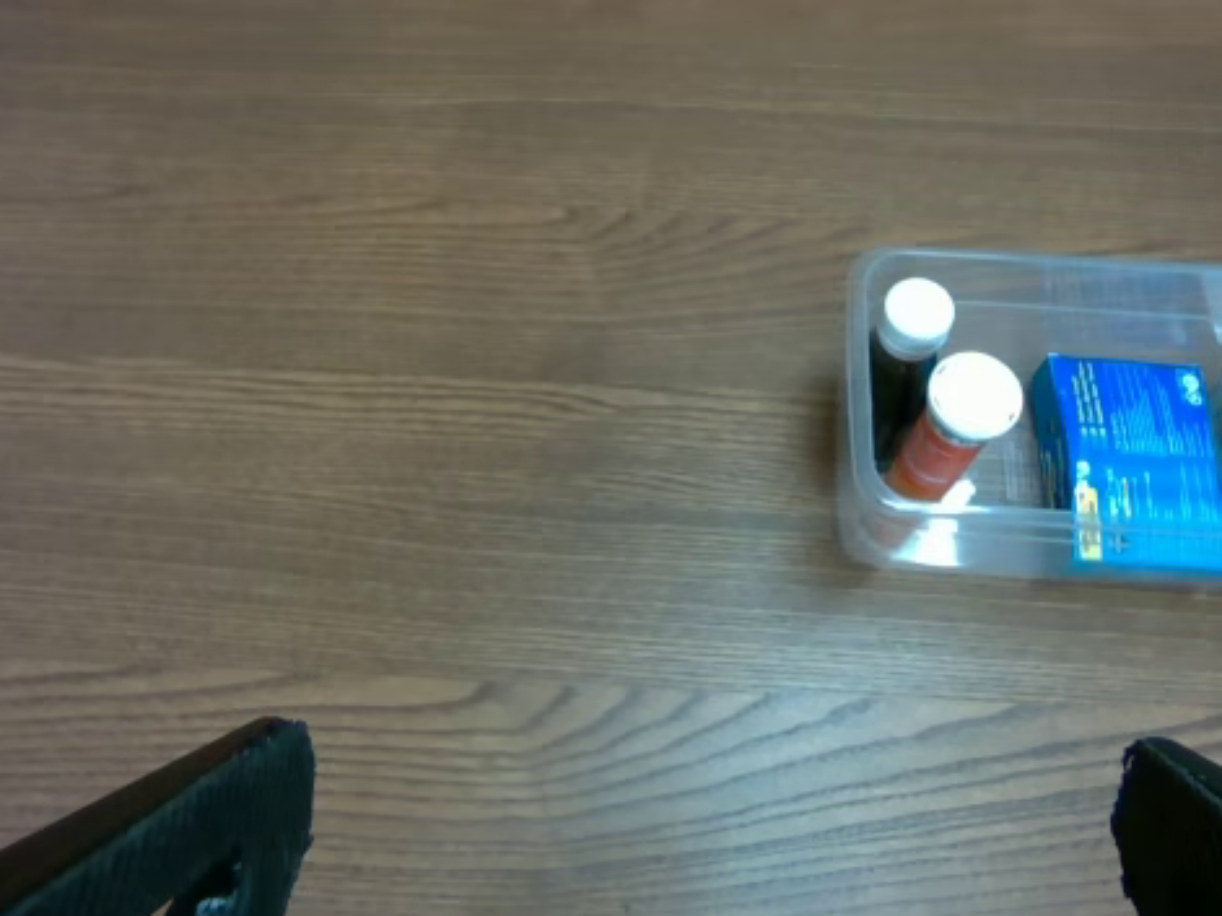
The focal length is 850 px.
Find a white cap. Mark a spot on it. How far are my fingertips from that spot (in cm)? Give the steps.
Where the fingertips would meet: at (705, 768), depth ≈ 9.5 cm
White cap: at (919, 310), depth ≈ 34.9 cm
Ahead = object depth − fingertip depth = 34.9 − 9.5 = 25.4 cm
Right of the fingertips ≈ 8.6 cm
Down from the fingertips ≈ -10.0 cm
Straight-line distance = √(ahead² + right² + down²) = √(25.4² + 8.6² + (-10.0)²) = 28.6 cm
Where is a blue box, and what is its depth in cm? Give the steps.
Position in the image: (1119, 411)
Edge pixels: (1043, 479), (1215, 452)
Apparent span = √((1215 − 1043)² + (479 − 452)²) = 174 px
Real span ≈ 8.3 cm
Depth = focal length × real span / apparent span = 850 × 8.3 / 174 = 40.5 cm
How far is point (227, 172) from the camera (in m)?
0.505
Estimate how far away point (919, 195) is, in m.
0.524
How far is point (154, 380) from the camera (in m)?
0.447
